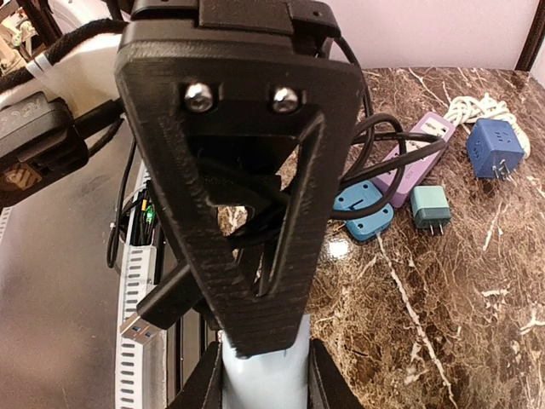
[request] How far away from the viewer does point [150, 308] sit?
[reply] 94 mm.
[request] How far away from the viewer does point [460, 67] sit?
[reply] 456 mm.
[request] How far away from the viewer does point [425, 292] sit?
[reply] 273 mm.
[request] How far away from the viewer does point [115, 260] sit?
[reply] 345 mm.
